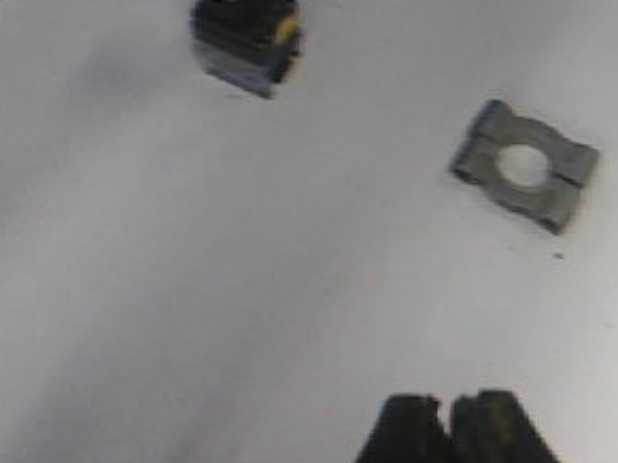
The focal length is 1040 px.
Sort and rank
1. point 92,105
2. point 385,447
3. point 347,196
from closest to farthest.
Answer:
point 385,447 → point 347,196 → point 92,105

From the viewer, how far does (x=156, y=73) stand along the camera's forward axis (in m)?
0.463

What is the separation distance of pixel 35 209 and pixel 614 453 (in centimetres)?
24.8

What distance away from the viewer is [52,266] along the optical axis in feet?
1.402

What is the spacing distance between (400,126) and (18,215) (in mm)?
159

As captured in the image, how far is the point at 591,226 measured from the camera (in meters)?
0.415

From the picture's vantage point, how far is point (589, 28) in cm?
45.9

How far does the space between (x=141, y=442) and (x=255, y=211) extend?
10.1 cm

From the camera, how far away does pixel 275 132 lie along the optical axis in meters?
0.446

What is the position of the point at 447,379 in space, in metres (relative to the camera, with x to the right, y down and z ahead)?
(0.052, 0.056, 0.393)

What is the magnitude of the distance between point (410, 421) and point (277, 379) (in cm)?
28.7

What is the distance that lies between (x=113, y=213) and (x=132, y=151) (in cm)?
2.9

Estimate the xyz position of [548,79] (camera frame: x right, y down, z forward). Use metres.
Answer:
(0.105, -0.067, 0.448)

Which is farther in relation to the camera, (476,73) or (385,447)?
(476,73)

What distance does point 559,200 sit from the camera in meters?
0.408

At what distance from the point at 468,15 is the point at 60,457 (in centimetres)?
25.1

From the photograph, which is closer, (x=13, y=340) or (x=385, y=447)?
(x=385, y=447)

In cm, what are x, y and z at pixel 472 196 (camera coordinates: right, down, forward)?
(6.7, -1.5, 42.6)

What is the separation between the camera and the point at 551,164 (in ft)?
1.382

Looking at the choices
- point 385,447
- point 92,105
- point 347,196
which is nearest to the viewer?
point 385,447

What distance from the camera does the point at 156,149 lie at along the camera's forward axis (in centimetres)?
44.6

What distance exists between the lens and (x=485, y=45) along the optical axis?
0.459m

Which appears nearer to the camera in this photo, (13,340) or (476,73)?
(13,340)
